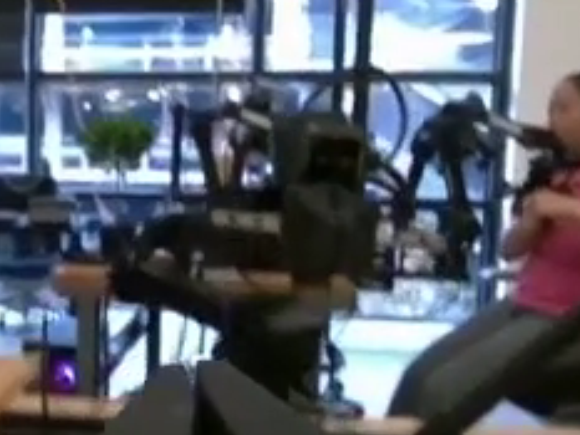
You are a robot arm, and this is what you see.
Pixel [85, 48] appears at a camera distance of 4.41 meters.
The distance from the camera to pixel [3, 262] comes out to 4.35 meters.
The camera is separated from pixel [319, 63] by 4.41 meters.
Of pixel [185, 294] and pixel [26, 130], the more distant from the viewpoint is pixel [26, 130].
From the lens, pixel [516, 361] is about 0.76 meters away.
From the lens, pixel [123, 272] is about 0.93 meters away.
The distance of pixel [85, 48] from pixel [319, 63] is about 1.27 meters.
The estimated distance from pixel [26, 130] to pixel [123, 272] is 3.73 meters.
